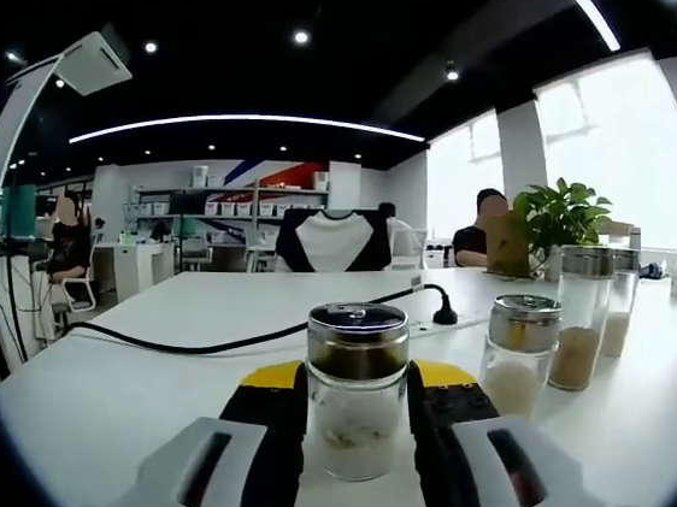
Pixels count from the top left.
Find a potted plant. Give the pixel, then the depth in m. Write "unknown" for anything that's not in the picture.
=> (559, 219), 0.586m
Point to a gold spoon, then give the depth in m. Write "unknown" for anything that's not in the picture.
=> unknown
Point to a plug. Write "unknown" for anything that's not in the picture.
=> (445, 316)
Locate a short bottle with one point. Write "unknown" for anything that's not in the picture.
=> (518, 355)
